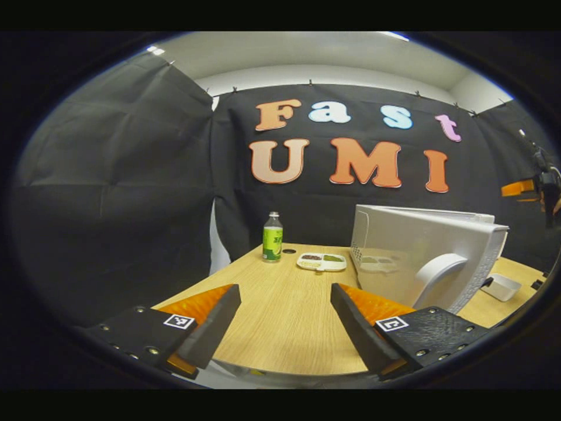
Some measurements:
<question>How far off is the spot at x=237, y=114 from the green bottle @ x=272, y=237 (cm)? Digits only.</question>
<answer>95.5</answer>
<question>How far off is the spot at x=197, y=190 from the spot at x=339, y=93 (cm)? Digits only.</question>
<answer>106.3</answer>
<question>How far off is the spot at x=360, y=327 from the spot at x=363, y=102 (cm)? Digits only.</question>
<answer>119.9</answer>
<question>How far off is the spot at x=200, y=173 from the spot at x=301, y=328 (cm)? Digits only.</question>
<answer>98.6</answer>
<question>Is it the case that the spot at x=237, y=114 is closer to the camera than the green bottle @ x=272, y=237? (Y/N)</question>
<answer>N</answer>
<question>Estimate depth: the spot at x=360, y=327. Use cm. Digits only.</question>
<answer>7.8</answer>
